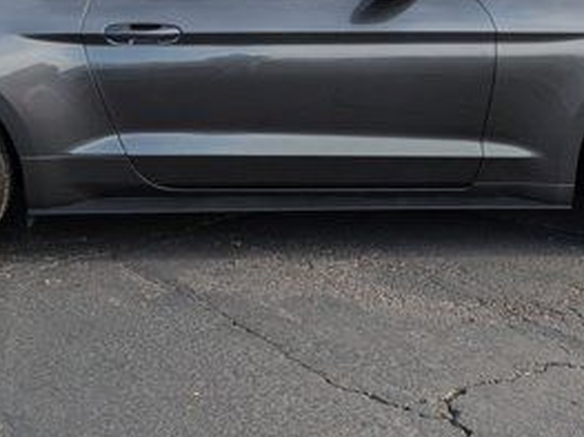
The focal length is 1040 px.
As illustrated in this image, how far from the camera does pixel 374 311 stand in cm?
369

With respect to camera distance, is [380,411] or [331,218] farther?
[331,218]

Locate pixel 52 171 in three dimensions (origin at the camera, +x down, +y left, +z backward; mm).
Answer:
(-182, 935, -4007)

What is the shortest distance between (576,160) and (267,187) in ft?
4.02

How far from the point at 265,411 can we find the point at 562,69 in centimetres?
191

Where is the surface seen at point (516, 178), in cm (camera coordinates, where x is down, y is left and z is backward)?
(-16, -88, -413)

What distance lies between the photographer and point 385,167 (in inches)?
160

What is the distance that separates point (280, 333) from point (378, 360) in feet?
1.20

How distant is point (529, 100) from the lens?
4.07 metres

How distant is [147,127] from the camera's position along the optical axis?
157 inches

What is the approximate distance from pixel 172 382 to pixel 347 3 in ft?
5.43

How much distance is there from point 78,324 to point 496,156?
172 cm

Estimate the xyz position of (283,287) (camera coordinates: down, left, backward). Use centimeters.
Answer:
(25, 4, -392)

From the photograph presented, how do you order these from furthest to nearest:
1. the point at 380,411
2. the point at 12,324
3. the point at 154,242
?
the point at 154,242 > the point at 12,324 > the point at 380,411

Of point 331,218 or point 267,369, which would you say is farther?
point 331,218

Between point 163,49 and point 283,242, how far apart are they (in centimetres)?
100

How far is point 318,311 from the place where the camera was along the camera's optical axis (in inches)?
146

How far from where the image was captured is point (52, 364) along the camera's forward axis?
10.8 ft

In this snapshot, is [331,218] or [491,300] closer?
[491,300]

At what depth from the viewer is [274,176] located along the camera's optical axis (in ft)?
13.3

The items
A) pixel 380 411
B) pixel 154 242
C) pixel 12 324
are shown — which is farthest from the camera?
pixel 154 242

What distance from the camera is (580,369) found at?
3.28m

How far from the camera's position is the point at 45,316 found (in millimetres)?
3666
